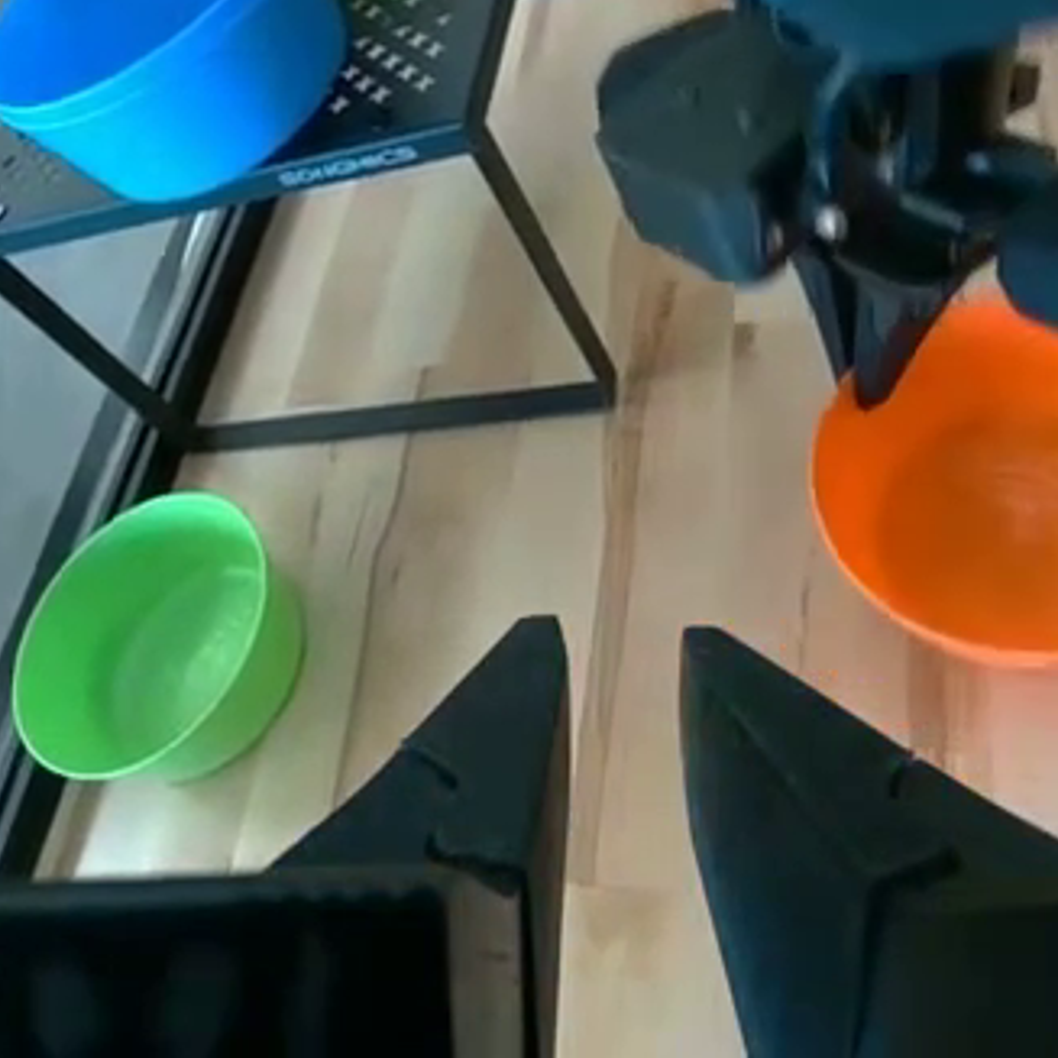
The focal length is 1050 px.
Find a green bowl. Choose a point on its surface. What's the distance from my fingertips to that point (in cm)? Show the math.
Where the fingertips would meet: at (633, 668), depth: about 11.0 cm
Green bowl: at (163, 635), depth: about 45.4 cm
Ahead = object depth - fingertip depth = 45.4 - 11.0 = 34.4 cm
Right of the fingertips: about -17.2 cm
Down from the fingertips: about 4.6 cm
Total distance = sqrt(ahead^2 + right^2 + down^2) = sqrt(34.4^2 + (-17.2)^2 + 4.6^2) = 38.7 cm
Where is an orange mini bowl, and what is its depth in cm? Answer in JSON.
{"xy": [1033, 490], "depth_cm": 33.9}
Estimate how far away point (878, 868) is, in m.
0.061
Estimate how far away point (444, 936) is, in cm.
3.7
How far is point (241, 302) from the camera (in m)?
0.560
